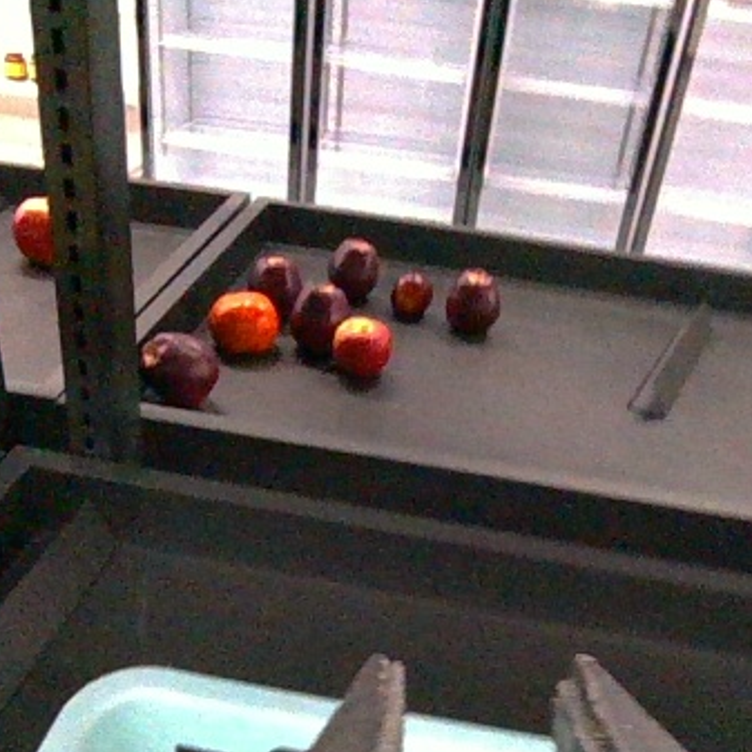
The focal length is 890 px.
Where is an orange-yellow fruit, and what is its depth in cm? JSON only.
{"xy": [242, 315], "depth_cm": 114.4}
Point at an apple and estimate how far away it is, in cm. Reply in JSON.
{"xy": [355, 268], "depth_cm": 130.0}
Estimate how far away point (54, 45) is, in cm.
59.1
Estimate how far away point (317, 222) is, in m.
1.499
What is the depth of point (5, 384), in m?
0.865
